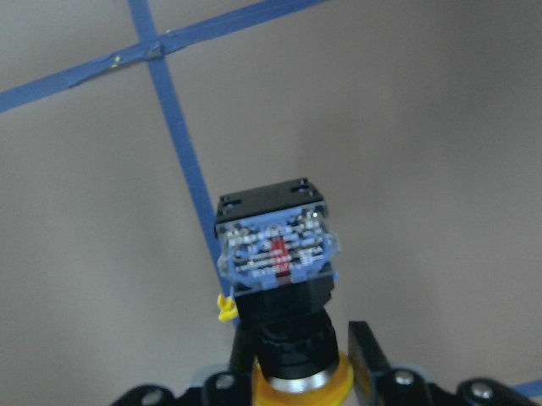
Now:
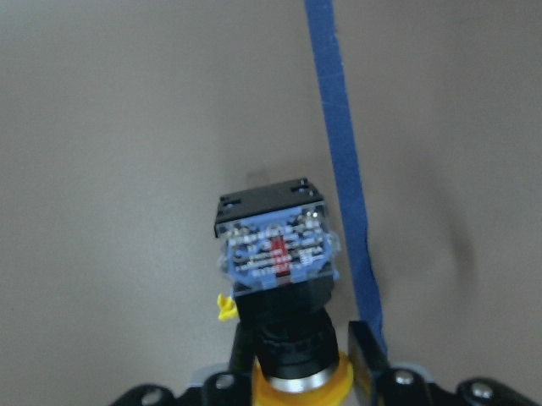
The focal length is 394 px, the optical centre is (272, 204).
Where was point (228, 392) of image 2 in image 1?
on the gripper
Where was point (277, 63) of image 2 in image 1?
[152, 156]
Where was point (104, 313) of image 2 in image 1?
[51, 339]
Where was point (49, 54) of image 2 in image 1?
out of view
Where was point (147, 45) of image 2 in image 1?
[63, 149]
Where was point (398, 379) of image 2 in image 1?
on the gripper
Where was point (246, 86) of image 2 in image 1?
[134, 173]
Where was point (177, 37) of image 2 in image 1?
[83, 143]
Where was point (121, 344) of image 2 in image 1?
[65, 362]
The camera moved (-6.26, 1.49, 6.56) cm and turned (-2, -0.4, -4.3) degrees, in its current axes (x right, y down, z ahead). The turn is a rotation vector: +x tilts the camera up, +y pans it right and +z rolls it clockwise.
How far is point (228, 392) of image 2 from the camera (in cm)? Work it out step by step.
Match in image 1: it moves with the camera, so can't triangulate
Estimated depth ≈ 10.8 cm
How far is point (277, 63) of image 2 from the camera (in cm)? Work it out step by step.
Match in image 1: (152, 156)
Lens distortion: small
Without the rotation = (152, 156) rotated by (2, 0.4, 4.3) degrees = (159, 133)
Disparity in x = 159 - 277 = -118 px
Pixels from centre = 159 - 272 = -113 px
Depth = (focal length × move right - pixels from centre × move ahead) / disparity = (394 × (-6.26) - (-113) × 6.56) / (-118) = (-2466.44 - (-741.28)) / (-118) = -1725.16 / (-118) = 14.6 cm
